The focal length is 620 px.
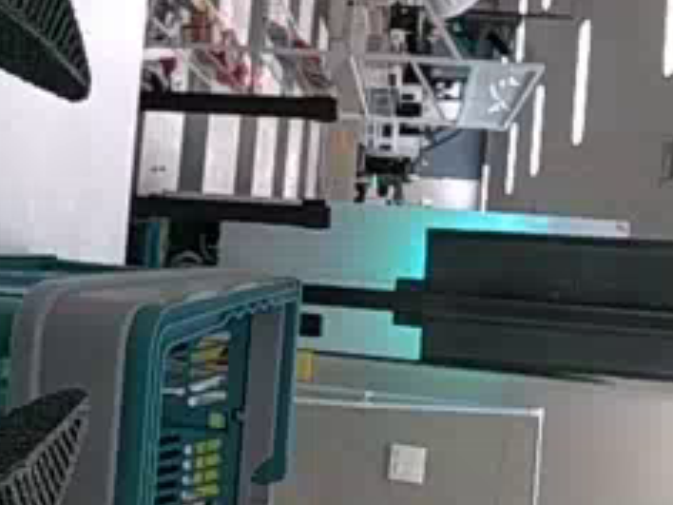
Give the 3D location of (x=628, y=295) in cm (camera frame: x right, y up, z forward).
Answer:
(66.7, -9.8, 141.3)

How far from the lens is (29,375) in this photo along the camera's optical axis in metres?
0.24

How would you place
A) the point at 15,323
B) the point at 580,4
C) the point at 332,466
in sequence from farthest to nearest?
the point at 580,4
the point at 332,466
the point at 15,323

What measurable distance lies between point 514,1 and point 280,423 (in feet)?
21.98

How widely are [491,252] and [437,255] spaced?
13.3 centimetres

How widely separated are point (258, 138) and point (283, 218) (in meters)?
2.08

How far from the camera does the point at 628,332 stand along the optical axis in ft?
4.65

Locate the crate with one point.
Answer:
[69,329]

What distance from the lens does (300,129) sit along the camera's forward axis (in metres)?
4.89

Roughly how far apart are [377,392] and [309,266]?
518 mm

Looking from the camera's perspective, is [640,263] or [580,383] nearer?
[640,263]

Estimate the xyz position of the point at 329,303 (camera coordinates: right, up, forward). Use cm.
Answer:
(-1.7, -12.3, 148.4)

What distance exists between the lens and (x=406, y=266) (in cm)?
225.1

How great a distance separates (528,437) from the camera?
7.047 feet

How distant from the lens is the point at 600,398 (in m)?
2.12

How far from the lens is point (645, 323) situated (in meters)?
1.38

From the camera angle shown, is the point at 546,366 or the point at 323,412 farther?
the point at 323,412

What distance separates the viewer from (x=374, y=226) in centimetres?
227.3
